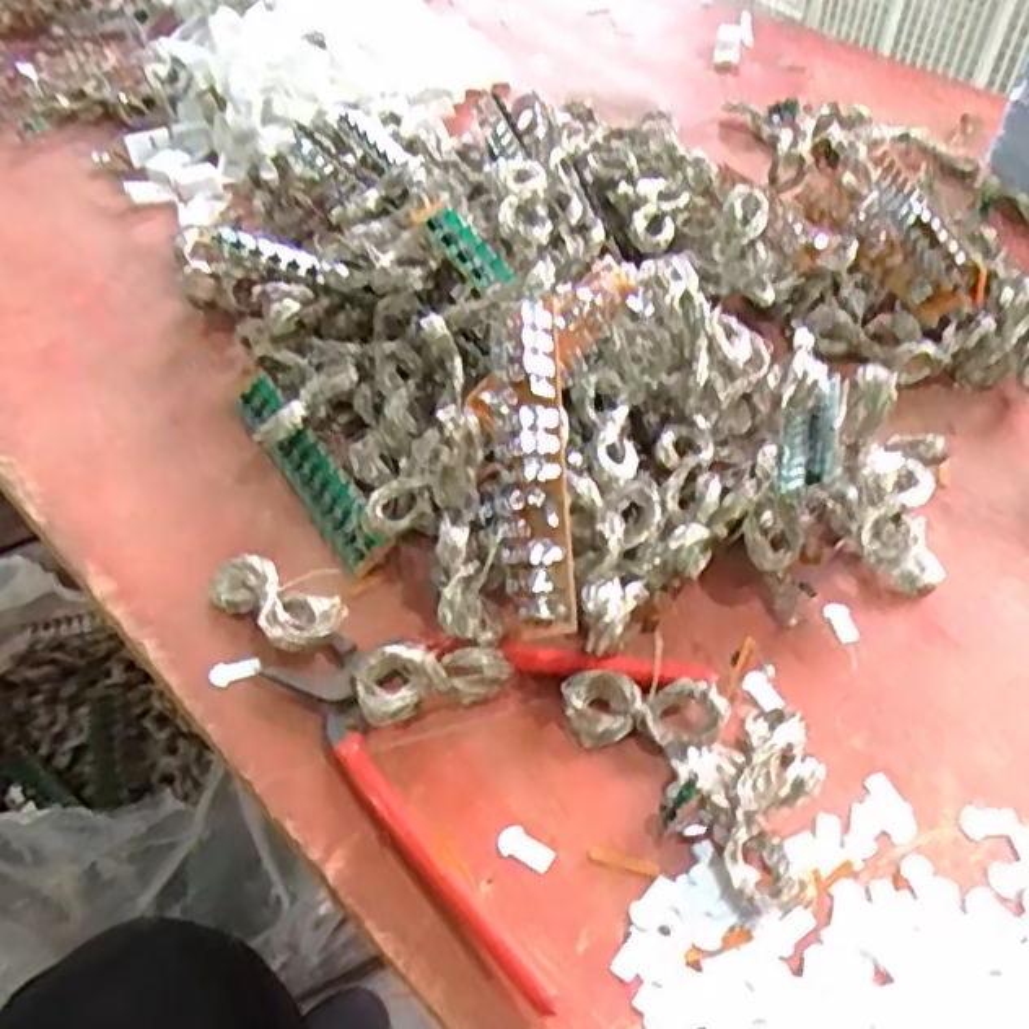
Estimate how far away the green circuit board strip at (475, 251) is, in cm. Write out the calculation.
Endpoints: (438, 212), (504, 283)
Real span ≈ 4.3 cm
Span in pixels = √((504 − 438)² + (283 − 212)²) = 97 px
Focal length ≈ 950 px
Depth = focal length × real span / span in pixels = 950 × 4.3 / 97 = 42.1 cm
